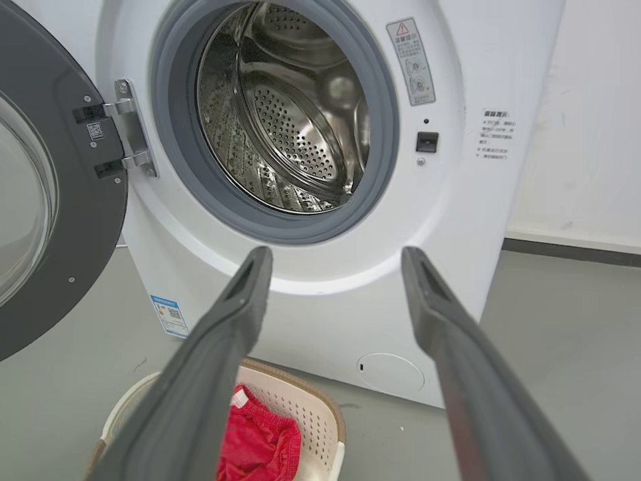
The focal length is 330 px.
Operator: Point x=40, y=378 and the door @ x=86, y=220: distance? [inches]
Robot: Point x=40, y=378 and the door @ x=86, y=220 sit about 19.7 in from each other.
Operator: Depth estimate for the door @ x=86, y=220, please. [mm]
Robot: From the viewpoint of this photo, the door @ x=86, y=220 is 450 mm away.
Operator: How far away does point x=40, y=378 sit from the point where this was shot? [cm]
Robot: Looking through the camera, point x=40, y=378 is about 70.4 cm away.
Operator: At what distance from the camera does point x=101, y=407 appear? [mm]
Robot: Point x=101, y=407 is at a depth of 637 mm.
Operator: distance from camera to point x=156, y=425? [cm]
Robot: The z-distance from the camera to point x=156, y=425 is 5.9 cm.
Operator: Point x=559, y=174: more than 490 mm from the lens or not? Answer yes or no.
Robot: yes
